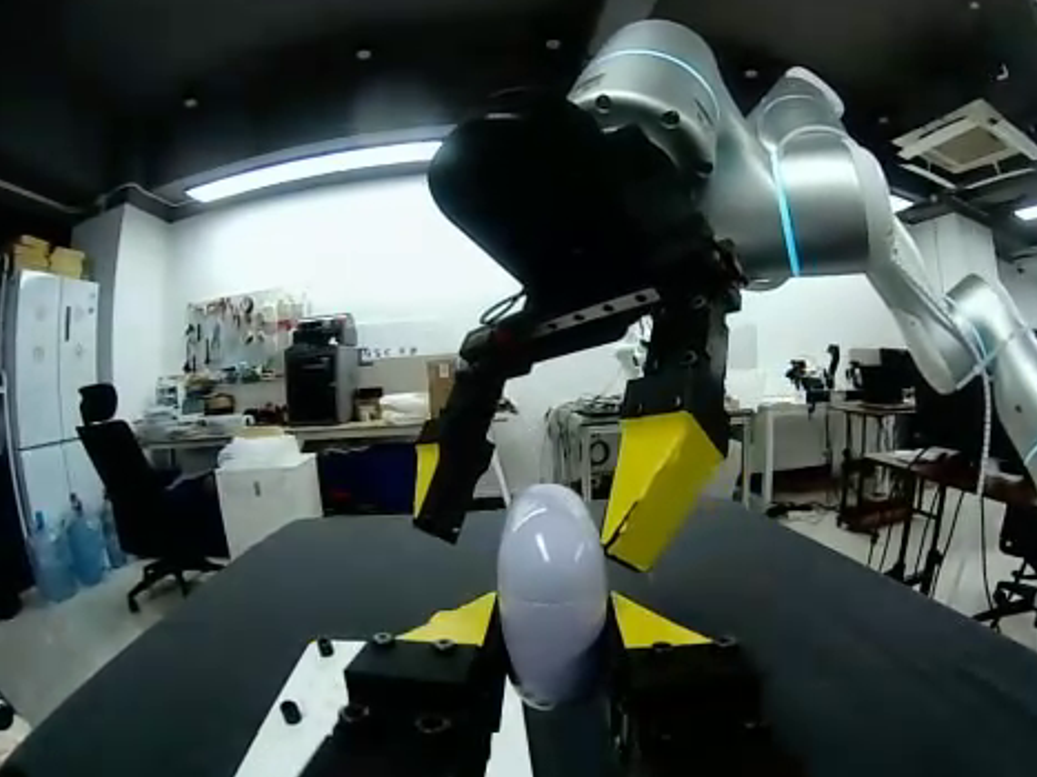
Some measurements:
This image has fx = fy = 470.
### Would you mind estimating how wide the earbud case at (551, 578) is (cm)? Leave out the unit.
2.4

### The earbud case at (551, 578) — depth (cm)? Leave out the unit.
9.6

